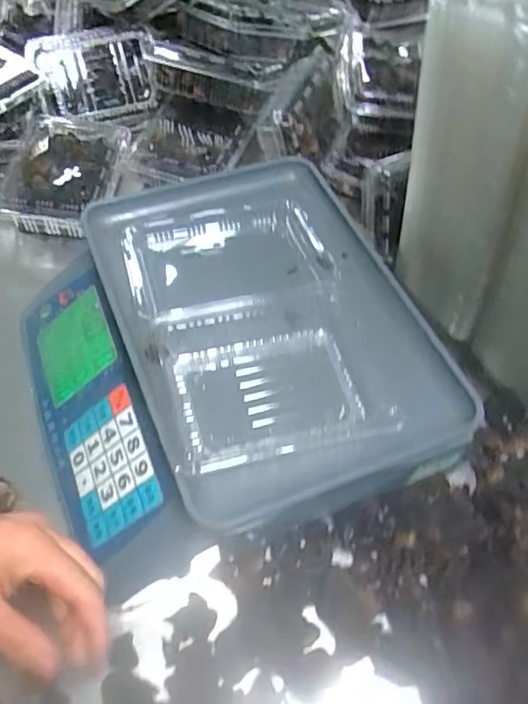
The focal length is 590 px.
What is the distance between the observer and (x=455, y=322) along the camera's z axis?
606mm

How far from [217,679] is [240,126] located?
2.009 feet

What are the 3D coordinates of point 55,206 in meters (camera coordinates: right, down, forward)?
(-0.234, -0.163, 0.649)

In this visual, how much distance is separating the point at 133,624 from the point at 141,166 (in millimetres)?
514

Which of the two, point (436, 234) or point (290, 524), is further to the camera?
point (436, 234)

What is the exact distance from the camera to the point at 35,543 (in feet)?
1.113

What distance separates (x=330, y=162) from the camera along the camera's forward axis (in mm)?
723

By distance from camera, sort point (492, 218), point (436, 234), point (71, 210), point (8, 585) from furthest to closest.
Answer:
1. point (71, 210)
2. point (436, 234)
3. point (492, 218)
4. point (8, 585)

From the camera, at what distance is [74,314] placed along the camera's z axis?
0.555m

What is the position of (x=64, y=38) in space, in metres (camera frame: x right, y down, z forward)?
(-0.254, -0.399, 0.733)

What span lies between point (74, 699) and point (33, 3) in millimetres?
901

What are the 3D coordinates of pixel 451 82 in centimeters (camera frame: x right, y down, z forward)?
(15.1, -21.7, 47.1)

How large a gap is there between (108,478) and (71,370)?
4.74 inches

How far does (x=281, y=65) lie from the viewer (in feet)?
2.432

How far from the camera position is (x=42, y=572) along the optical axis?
13.15 inches

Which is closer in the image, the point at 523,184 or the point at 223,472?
the point at 223,472

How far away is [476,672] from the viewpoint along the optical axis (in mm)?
454

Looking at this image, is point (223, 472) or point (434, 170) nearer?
point (223, 472)

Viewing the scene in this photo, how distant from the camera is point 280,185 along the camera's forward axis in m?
0.582

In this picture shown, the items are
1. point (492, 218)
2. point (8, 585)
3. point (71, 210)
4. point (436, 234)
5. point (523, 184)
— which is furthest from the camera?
point (71, 210)

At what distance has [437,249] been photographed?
0.599m

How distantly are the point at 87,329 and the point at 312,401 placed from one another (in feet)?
0.752

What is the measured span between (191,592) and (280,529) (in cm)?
9.2
